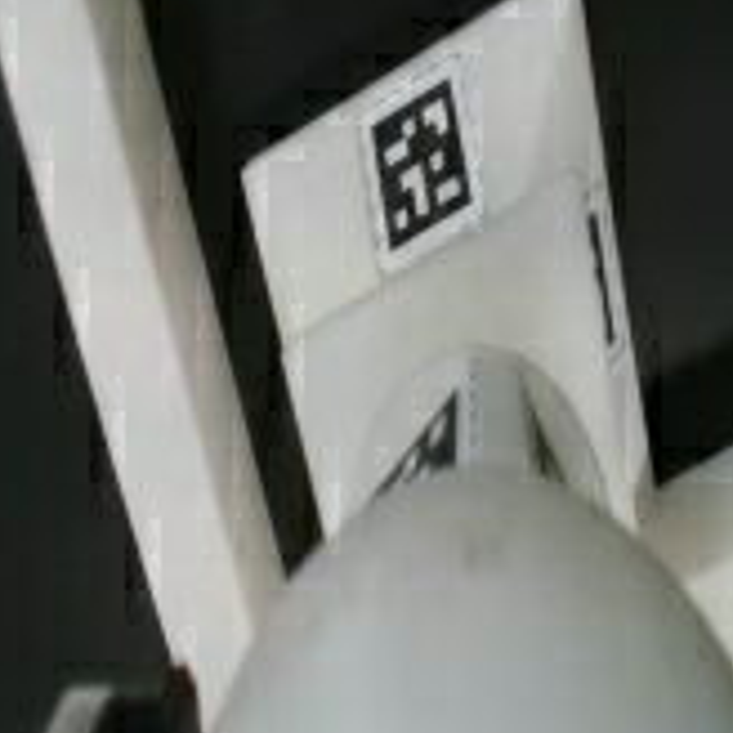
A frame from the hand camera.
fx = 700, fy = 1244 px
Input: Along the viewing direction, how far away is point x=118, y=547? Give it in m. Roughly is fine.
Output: About 0.21 meters.
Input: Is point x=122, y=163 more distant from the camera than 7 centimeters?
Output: yes
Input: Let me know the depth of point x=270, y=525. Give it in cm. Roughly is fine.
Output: Roughly 20 centimeters from the viewpoint.
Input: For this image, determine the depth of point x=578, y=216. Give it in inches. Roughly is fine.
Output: It's about 5 inches away.
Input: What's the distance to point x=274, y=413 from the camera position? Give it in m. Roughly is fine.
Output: It's about 0.20 meters away.
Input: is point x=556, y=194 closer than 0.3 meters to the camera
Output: yes
